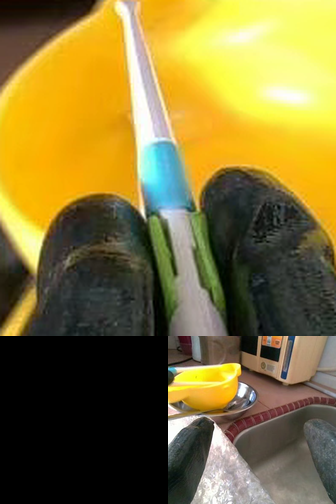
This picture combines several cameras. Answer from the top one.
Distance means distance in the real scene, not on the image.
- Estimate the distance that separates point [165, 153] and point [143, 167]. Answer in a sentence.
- The direct distance between point [165, 153] and point [143, 167] works out to 0.4 centimeters.
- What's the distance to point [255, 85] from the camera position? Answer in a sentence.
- From where the picture was taken, point [255, 85] is about 20.7 centimeters away.
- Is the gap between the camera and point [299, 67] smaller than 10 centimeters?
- No.
